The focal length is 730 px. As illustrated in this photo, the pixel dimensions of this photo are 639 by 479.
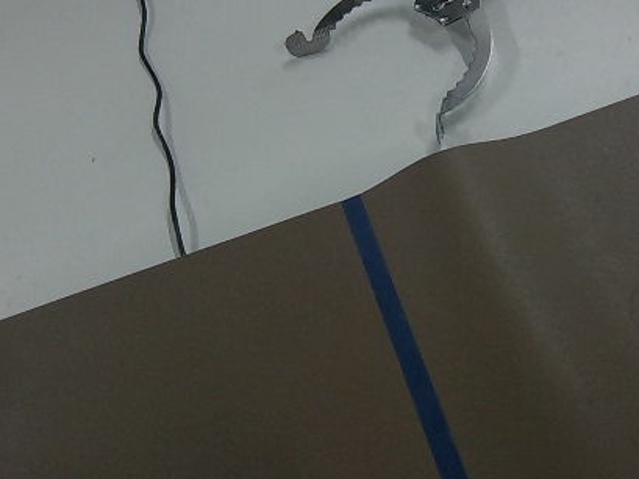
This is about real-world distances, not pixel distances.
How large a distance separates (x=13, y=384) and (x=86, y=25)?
1.253ft

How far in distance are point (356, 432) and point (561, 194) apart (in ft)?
0.483

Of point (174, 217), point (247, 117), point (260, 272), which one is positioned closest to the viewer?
point (260, 272)

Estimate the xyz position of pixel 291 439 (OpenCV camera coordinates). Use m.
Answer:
(-0.012, 0.085, 0.311)

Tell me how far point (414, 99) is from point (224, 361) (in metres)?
0.269

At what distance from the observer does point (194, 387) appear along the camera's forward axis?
33.2 cm

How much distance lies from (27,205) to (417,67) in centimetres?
30.4

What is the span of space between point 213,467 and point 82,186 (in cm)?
30.0

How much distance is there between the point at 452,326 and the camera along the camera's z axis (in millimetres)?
319

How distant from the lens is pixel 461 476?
28.7 cm

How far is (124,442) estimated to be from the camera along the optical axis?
0.326 m

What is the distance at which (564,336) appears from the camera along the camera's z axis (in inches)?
12.04

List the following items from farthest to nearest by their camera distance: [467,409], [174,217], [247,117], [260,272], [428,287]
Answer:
[247,117]
[174,217]
[260,272]
[428,287]
[467,409]

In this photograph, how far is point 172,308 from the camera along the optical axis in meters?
0.354

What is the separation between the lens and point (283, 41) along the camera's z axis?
1.898 ft

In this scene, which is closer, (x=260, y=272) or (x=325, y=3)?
(x=260, y=272)

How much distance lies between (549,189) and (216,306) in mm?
168

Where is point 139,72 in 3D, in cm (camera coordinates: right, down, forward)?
(-14.4, -13.4, 59.4)

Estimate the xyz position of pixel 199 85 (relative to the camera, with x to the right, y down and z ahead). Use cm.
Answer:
(-9.3, -12.1, 57.4)

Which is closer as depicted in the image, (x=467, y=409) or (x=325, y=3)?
(x=467, y=409)

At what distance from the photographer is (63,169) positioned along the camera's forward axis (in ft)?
1.835

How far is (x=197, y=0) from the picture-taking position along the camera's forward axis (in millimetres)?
623
